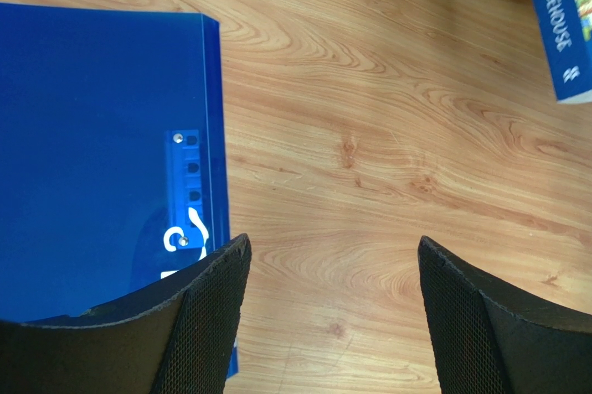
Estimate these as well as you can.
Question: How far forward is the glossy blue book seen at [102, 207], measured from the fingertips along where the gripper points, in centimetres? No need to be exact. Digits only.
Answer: 9

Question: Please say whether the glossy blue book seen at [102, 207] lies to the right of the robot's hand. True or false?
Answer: false

